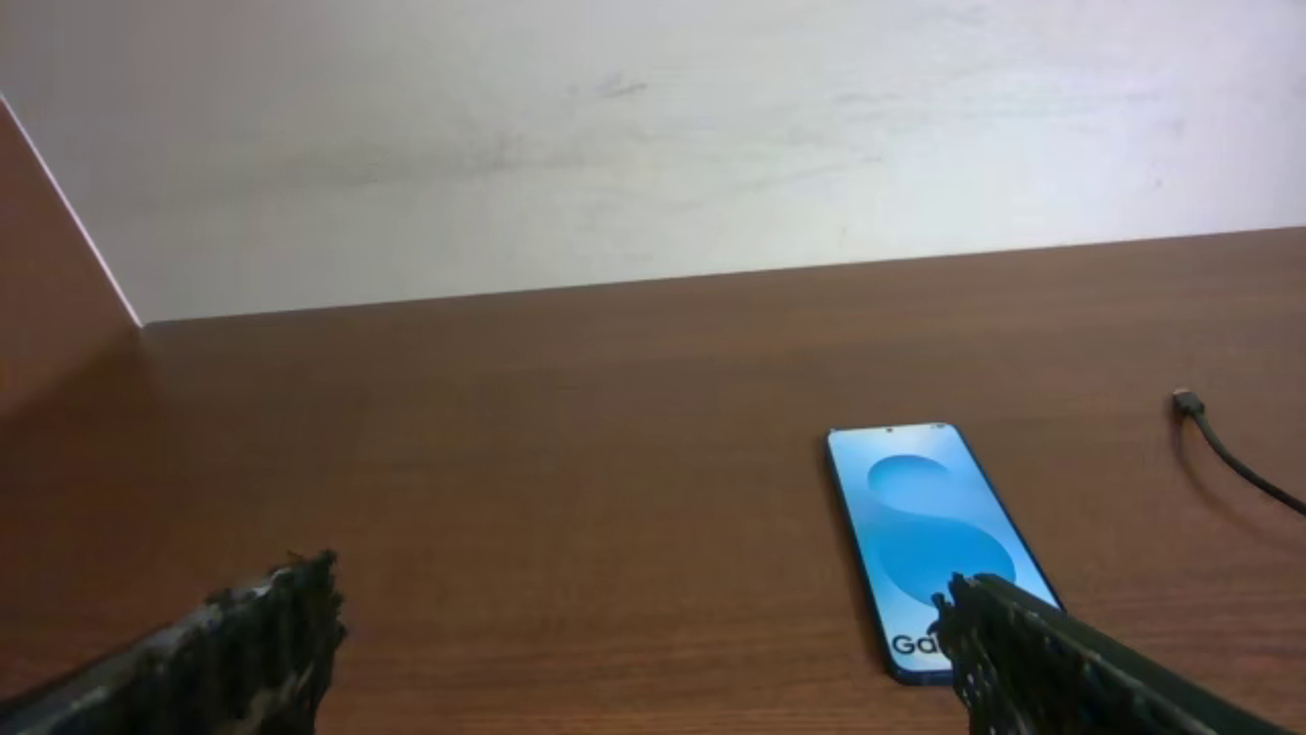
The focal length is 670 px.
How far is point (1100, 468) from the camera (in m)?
0.349
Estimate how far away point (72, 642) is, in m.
0.323
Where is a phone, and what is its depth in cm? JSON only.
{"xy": [935, 531], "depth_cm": 31.4}
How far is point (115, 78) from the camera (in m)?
0.559
